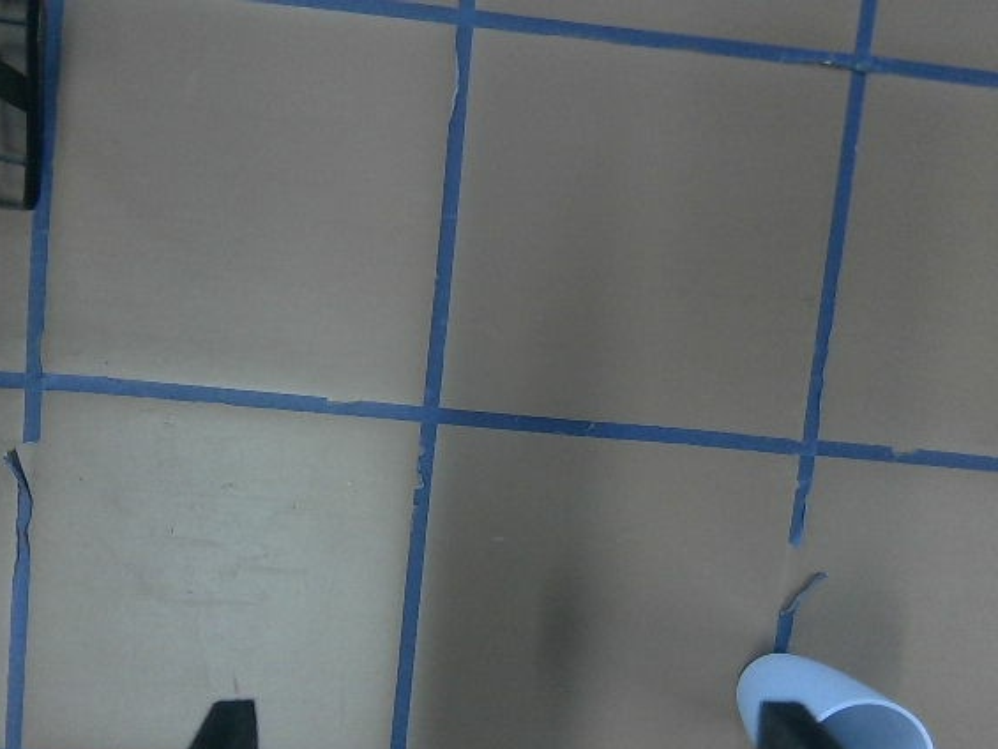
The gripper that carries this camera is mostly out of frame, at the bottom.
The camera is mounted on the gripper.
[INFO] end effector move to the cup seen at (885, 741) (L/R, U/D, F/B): Right: 24.1 centimetres; down: 15.2 centimetres; forward: 28.7 centimetres
